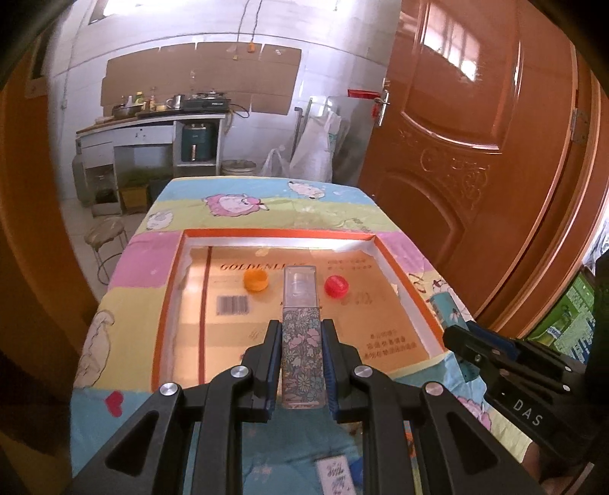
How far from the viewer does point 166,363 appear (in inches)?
6.79

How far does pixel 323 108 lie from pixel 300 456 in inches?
87.95

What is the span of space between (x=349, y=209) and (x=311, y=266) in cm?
41.1

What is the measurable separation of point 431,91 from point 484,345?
33.96 inches

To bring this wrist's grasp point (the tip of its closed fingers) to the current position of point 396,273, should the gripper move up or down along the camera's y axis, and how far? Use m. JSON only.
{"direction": "up", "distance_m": 0.025}

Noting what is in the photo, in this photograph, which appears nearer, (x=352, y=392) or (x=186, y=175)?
(x=352, y=392)

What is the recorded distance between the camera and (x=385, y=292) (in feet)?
1.02

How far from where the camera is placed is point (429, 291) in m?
0.34

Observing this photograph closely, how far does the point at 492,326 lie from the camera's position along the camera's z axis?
48.4 cm

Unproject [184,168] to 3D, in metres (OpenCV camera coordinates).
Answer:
(-0.852, -0.706, 1.424)

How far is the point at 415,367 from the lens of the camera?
0.657 ft

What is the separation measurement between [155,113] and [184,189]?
122.3 centimetres

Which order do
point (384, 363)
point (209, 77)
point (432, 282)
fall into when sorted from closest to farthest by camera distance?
1. point (384, 363)
2. point (432, 282)
3. point (209, 77)

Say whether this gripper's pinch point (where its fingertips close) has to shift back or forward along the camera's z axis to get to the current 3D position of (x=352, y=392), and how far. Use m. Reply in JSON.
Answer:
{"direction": "back", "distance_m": 0.058}

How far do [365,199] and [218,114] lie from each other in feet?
3.88

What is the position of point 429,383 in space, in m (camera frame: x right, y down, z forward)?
(0.045, 0.041, 0.067)

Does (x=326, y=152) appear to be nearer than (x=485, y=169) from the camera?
No

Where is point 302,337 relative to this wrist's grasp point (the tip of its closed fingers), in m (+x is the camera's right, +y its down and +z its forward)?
(0.000, 0.000, -0.019)

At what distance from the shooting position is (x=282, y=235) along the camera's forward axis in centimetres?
33.4

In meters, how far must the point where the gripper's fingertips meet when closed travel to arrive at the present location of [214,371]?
0.12

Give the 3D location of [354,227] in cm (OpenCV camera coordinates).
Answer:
(10.3, -7.8, 45.3)

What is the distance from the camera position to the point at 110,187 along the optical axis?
1.30 meters

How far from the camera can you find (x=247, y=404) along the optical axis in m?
0.07

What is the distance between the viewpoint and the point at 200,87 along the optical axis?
1351mm

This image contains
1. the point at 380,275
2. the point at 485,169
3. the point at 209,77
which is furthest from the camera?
the point at 209,77

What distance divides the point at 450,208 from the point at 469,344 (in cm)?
62.3

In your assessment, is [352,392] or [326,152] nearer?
[352,392]
